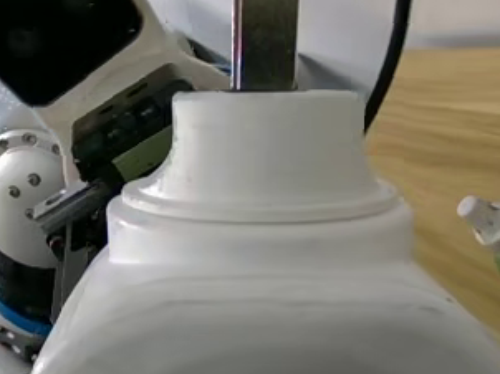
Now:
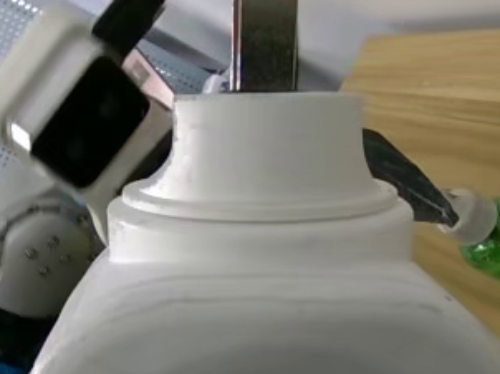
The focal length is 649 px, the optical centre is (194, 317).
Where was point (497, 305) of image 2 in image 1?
out of view
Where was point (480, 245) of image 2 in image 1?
out of view
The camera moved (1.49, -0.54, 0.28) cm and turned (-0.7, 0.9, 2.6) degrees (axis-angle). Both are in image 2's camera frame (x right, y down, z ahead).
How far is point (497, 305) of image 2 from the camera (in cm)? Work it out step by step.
Same point in image 1: out of view, so can't triangulate
Estimated depth ≈ 37.8 cm
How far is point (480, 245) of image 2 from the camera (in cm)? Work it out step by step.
Same point in image 1: out of view, so can't triangulate
Estimated depth ≈ 35.9 cm
